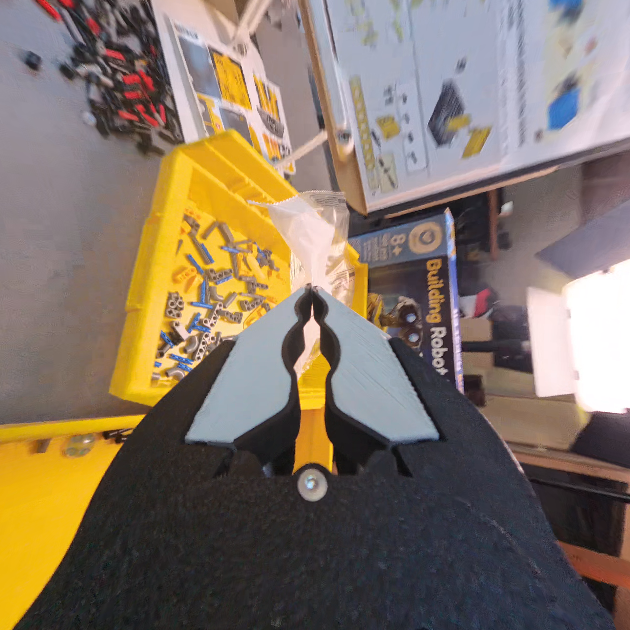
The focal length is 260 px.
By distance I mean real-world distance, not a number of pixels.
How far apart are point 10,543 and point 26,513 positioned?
0.01 metres

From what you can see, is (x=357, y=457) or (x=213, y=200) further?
(x=213, y=200)

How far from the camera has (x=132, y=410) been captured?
227 mm

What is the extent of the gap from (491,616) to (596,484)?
5379 millimetres

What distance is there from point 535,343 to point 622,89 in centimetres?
32.2

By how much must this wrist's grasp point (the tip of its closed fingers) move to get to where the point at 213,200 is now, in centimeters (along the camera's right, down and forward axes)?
(-10.6, -10.5, 12.4)

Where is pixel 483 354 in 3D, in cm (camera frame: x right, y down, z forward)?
(109.4, 25.6, 171.3)

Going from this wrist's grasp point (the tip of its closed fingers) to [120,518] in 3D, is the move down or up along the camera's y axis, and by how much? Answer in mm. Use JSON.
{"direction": "down", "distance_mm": 53}

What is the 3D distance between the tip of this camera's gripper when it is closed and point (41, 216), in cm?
20.5

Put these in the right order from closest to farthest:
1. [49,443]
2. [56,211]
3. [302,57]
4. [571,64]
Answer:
[49,443], [56,211], [571,64], [302,57]

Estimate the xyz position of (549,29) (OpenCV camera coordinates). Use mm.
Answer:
(186, -227, 210)

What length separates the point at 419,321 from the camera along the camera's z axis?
15.25 inches

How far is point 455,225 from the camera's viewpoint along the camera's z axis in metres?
1.56

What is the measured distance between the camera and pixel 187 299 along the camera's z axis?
271mm

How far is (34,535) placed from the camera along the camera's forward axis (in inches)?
6.53

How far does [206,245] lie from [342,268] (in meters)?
0.19

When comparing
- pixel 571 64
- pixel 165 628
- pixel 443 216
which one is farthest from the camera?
pixel 443 216

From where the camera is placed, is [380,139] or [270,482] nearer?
[270,482]

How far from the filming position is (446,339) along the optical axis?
36.9 cm

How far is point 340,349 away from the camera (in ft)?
0.30

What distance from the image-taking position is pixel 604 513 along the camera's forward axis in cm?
314.3

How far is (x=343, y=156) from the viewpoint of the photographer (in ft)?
0.83

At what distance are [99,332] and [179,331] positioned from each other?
0.199 ft

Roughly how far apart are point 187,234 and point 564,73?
1.193 feet

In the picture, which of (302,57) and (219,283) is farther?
(302,57)

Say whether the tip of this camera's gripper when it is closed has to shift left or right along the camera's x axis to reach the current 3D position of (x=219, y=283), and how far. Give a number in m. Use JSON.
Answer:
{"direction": "left", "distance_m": 0.109}

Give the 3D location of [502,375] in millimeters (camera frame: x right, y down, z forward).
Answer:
(2173, 701, 3062)
